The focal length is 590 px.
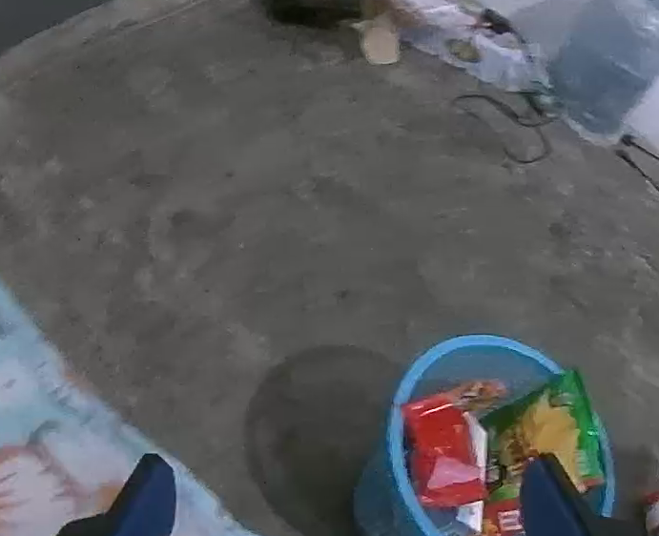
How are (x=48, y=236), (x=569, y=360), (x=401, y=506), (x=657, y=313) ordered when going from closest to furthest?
(x=401, y=506) → (x=48, y=236) → (x=569, y=360) → (x=657, y=313)

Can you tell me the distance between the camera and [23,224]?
0.76 m

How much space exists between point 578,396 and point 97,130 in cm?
81.2

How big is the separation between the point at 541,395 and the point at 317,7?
3.188ft

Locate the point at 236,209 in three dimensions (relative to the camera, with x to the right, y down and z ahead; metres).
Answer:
(-0.141, -0.090, 0.889)

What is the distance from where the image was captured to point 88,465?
0.15 meters

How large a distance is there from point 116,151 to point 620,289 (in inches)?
38.10

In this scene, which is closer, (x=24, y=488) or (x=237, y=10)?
(x=24, y=488)

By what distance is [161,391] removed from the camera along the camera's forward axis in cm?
68.1

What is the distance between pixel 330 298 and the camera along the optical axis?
2.774 ft

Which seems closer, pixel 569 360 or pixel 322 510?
pixel 322 510

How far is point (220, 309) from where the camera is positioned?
77.6 cm

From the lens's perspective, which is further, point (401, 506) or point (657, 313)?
point (657, 313)

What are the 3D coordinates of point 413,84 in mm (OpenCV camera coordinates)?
(184, -412, 1263)

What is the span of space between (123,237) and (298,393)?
0.33m

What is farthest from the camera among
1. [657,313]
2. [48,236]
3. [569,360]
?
[657,313]

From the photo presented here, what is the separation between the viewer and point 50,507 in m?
0.13

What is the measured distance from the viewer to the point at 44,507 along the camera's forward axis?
0.421 ft

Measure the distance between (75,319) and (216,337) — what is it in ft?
0.61

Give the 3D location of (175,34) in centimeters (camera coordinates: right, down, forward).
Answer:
(-31.7, -48.6, 112.3)

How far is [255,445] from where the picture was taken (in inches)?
26.69

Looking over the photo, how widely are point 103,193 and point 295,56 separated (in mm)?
553

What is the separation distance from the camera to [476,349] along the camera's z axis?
59.5cm
